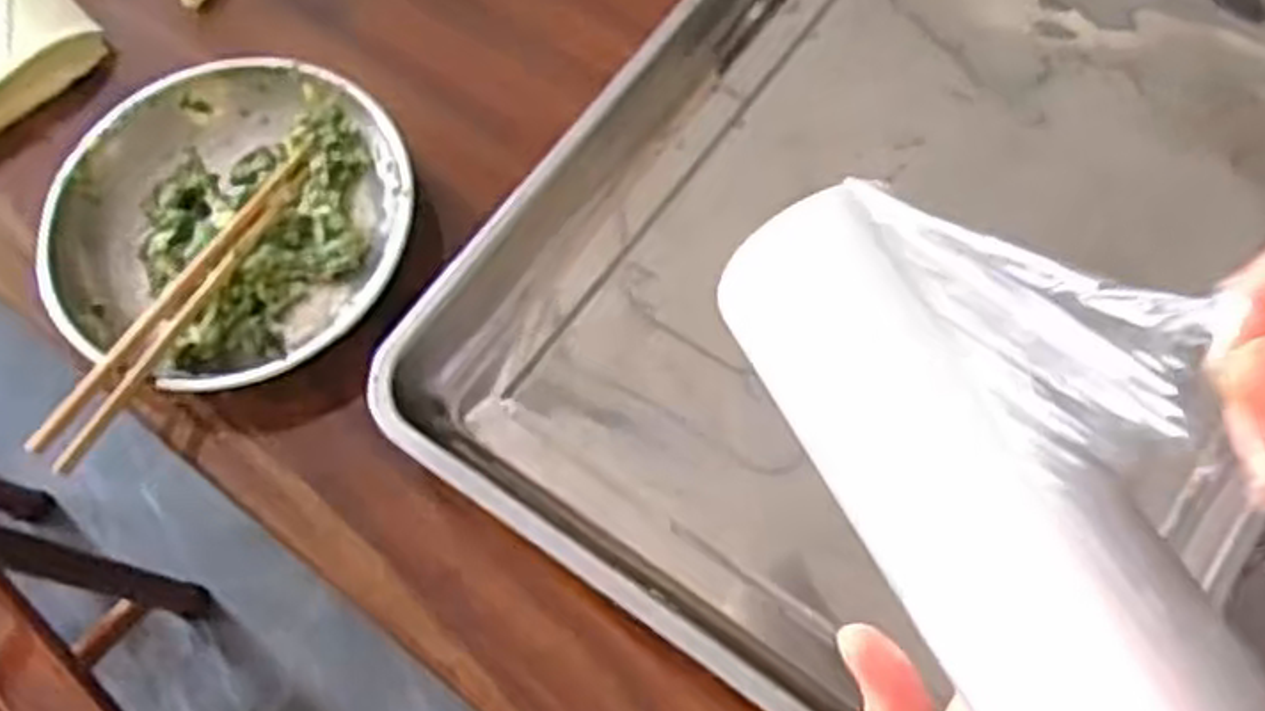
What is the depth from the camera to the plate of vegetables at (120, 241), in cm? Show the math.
Edges: (39, 225), (414, 225)
Actual size across the view ≈ 20.1 cm
Size in pixels = 414 - 39 = 375 px
Focal length ≈ 1190 px
Depth = focal length * actual size / size in pixels = 1190 * 20.1 / 375 = 63.8 cm
